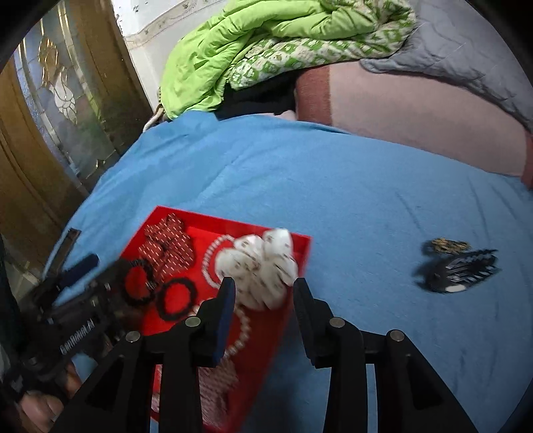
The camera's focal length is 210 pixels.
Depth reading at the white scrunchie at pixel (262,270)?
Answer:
about 18.5 centimetres
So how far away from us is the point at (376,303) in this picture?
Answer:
about 17.9 centimetres
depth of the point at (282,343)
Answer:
about 17.4 centimetres
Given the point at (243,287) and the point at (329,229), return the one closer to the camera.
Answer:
the point at (243,287)
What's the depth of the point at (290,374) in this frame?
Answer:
about 15.3 centimetres
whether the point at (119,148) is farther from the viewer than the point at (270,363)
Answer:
yes
